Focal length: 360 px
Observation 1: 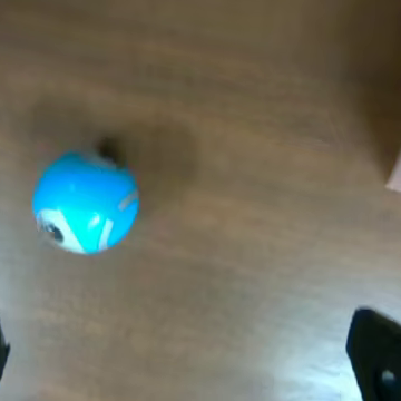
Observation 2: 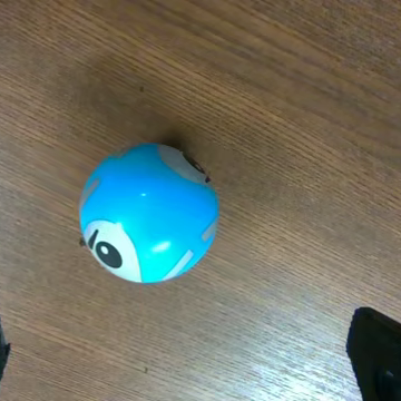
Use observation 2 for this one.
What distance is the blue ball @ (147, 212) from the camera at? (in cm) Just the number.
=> 13.7
